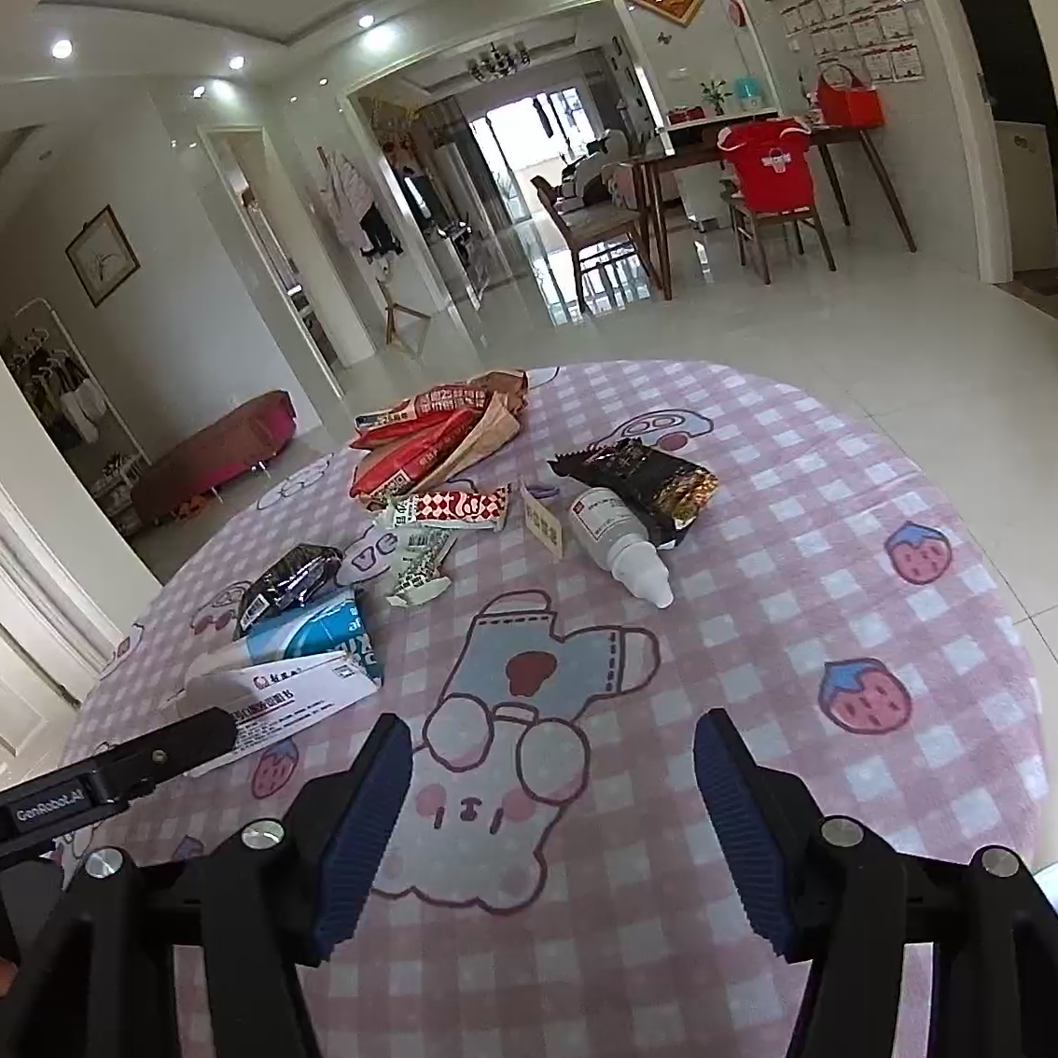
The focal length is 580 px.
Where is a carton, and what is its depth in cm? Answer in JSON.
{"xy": [308, 654], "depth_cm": 24.3}
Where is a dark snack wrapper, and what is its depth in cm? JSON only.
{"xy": [658, 486], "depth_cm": 23.4}
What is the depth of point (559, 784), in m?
0.172
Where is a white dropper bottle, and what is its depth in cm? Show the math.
Location: (625, 542)
Edge pixels: (602, 570), (645, 530)
Apparent span = √((645 - 602)² + (570 - 530)²) = 59 px
Real span ≈ 2.2 cm
Depth = focal length · real span / apparent span = 580 · 2.2 / 59 = 21.6 cm
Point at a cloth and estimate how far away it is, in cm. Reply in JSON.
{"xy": [830, 579], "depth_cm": 18.8}
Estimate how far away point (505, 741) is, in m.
0.193
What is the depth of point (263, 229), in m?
2.893
